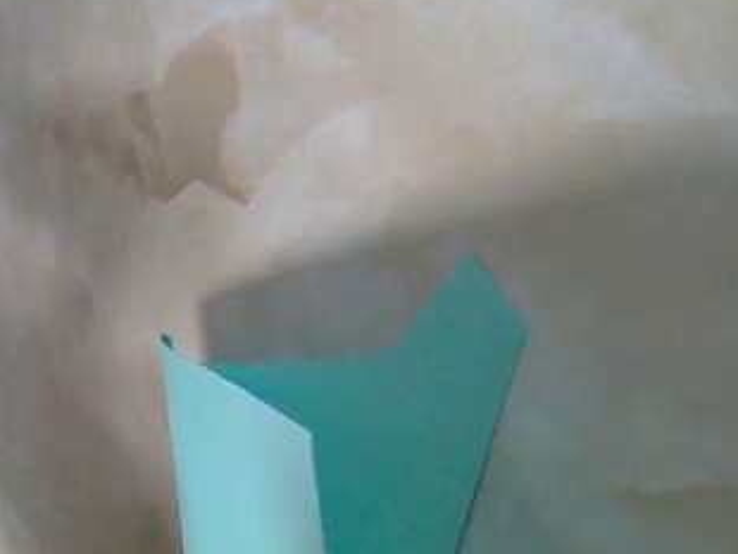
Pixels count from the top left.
Question: Distance from camera: which is greater, the spot at 503,507 or the spot at 124,177?
Answer: the spot at 124,177

Question: Distance from camera: which is greater, the spot at 641,374 or the spot at 29,79?
Answer: the spot at 29,79

Question: Distance from camera: which is greater, the spot at 184,3 or the spot at 703,403?
Answer: the spot at 184,3

